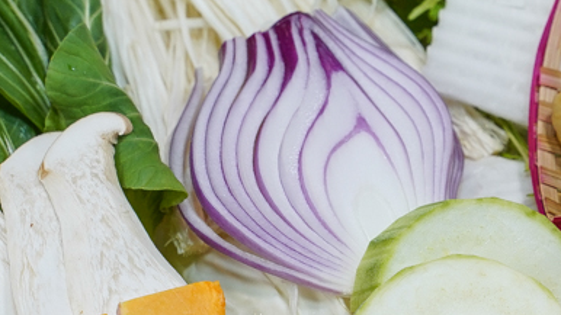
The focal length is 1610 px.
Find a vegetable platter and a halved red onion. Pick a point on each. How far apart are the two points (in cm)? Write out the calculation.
Vegetable platter: pixel (292, 215), depth ≈ 47.1 cm
Halved red onion: pixel (311, 148), depth ≈ 48.3 cm
Difference across the image ≈ 2.1 cm
Depth difference = 48.3 - 47.1 = 1.2 cm
Total distance = √(difference across the image² + depth difference²) = √(2.1² + 1.2²) = 2.4 cm
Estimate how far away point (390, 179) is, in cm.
48.1
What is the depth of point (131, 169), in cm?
46.4
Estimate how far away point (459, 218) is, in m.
0.445
